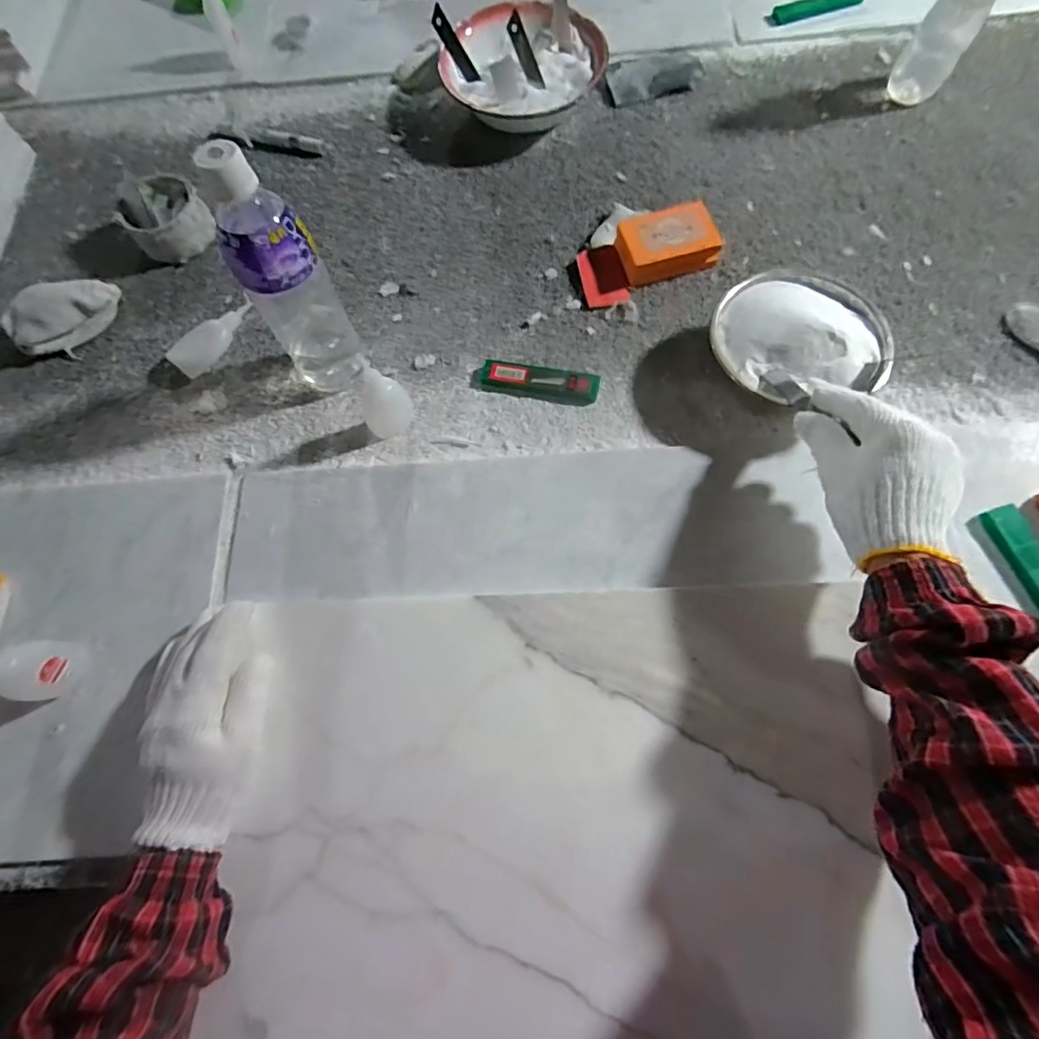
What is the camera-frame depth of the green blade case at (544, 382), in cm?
49.3
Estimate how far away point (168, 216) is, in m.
0.535
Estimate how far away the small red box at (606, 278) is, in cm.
53.5
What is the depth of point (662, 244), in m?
0.511
